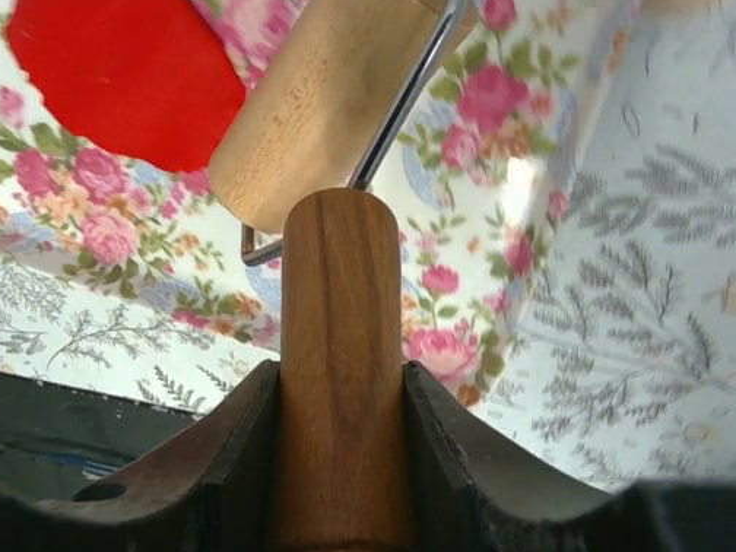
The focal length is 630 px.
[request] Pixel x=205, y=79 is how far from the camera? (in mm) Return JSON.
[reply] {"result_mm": 267}
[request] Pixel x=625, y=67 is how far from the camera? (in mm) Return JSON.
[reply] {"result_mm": 227}
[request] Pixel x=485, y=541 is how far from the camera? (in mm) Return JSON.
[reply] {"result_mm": 66}
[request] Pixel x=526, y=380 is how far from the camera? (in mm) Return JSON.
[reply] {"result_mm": 291}
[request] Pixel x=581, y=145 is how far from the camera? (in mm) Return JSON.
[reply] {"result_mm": 241}
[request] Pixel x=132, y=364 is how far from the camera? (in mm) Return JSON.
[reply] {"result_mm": 359}
